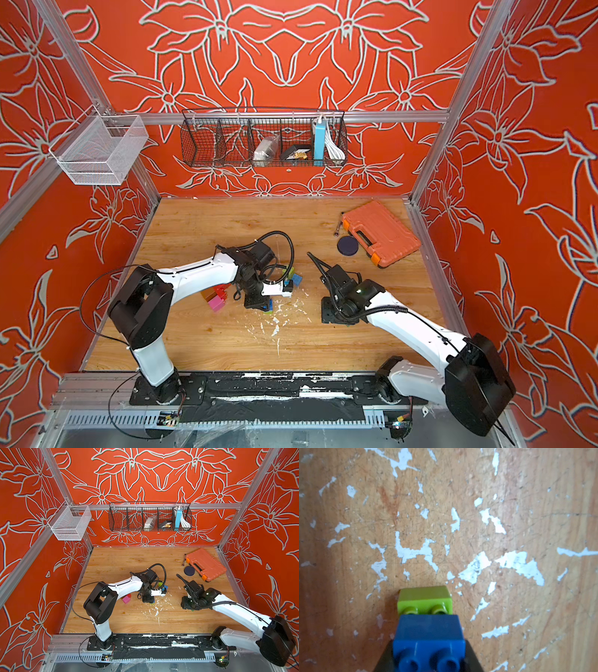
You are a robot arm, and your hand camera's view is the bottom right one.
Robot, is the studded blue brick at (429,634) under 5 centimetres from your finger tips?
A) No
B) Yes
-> B) Yes
